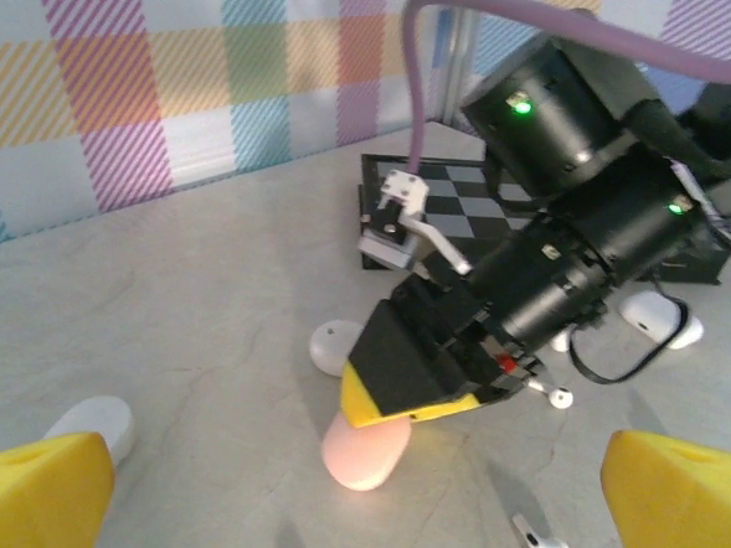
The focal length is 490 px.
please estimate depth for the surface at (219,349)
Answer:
14.3 inches
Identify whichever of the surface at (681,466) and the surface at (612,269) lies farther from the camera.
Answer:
the surface at (612,269)
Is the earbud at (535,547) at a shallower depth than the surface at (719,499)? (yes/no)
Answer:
no
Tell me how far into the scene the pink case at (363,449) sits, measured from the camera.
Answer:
10.7 inches
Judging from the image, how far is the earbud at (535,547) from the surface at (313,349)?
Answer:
7.1 inches
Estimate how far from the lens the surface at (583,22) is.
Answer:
5.9 inches
